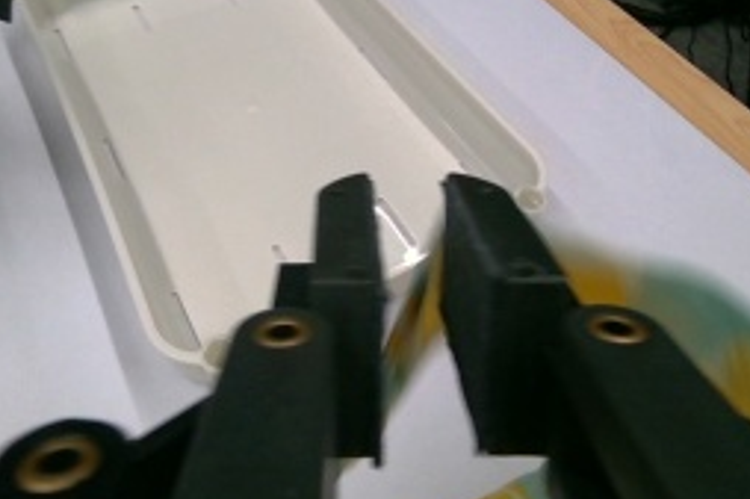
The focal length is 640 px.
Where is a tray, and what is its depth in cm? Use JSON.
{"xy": [231, 78], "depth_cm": 41.4}
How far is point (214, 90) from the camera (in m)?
0.41
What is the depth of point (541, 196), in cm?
31.3
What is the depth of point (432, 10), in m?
0.47
